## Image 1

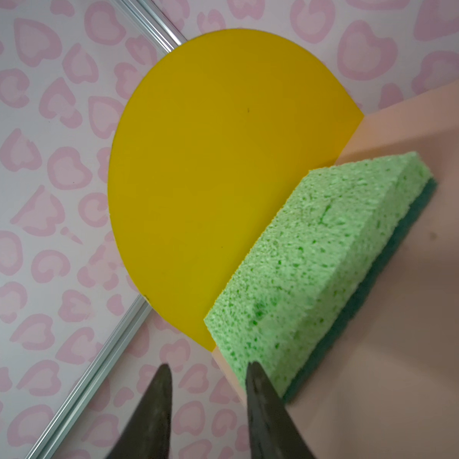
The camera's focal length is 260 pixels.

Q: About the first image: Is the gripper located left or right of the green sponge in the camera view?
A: Left
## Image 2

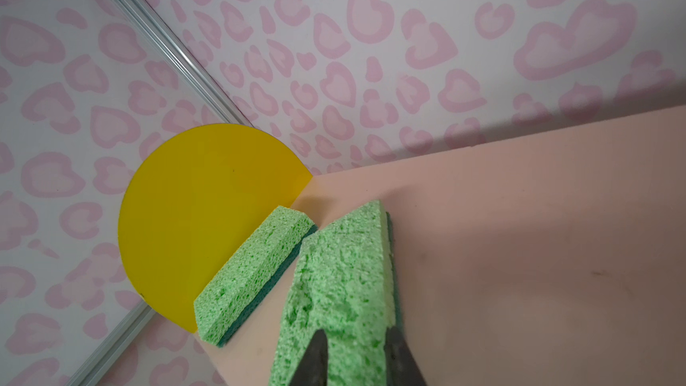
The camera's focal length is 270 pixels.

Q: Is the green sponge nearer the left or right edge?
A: Left
